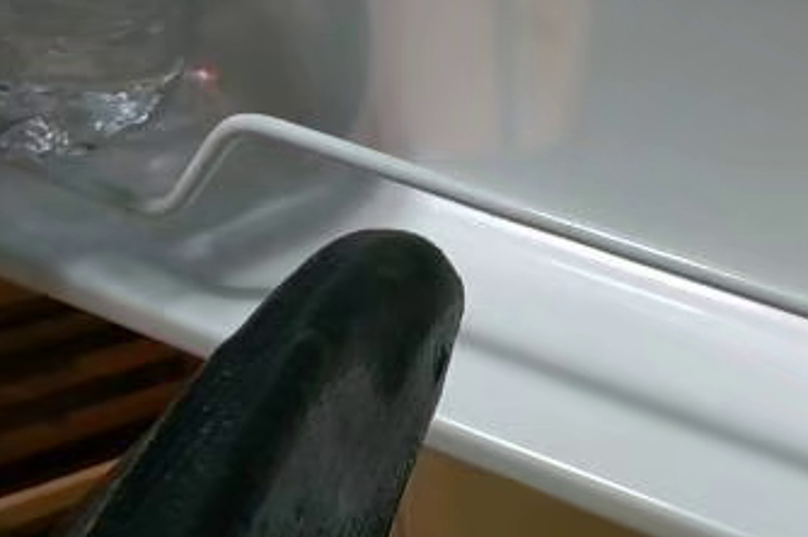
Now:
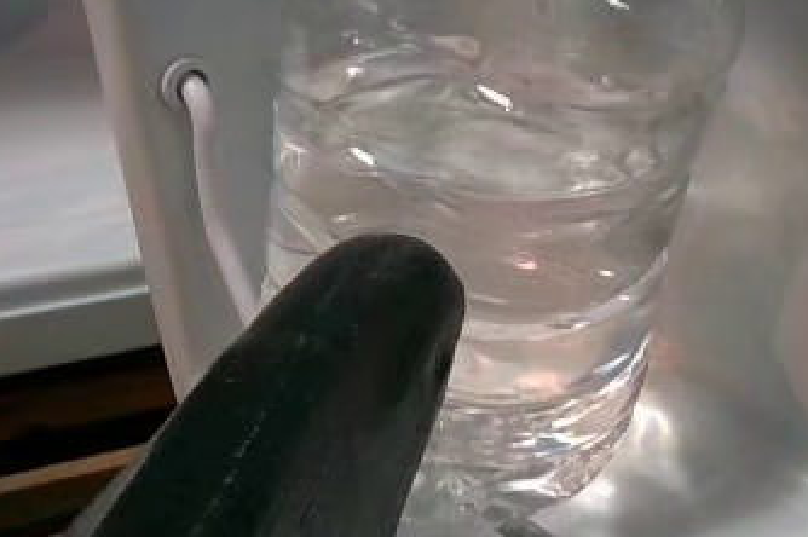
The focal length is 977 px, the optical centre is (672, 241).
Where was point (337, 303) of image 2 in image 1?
on the gripper
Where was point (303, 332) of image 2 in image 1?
on the gripper
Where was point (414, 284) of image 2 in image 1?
on the gripper
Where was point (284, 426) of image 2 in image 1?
on the gripper
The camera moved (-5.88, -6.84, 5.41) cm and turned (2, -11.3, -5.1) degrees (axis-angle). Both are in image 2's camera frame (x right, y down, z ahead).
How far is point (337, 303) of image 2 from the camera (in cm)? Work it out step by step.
Same point in image 1: it moves with the camera, so can't triangulate
Estimated depth ≈ 7.8 cm
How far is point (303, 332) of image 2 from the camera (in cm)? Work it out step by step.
Same point in image 1: it moves with the camera, so can't triangulate
Estimated depth ≈ 7.2 cm
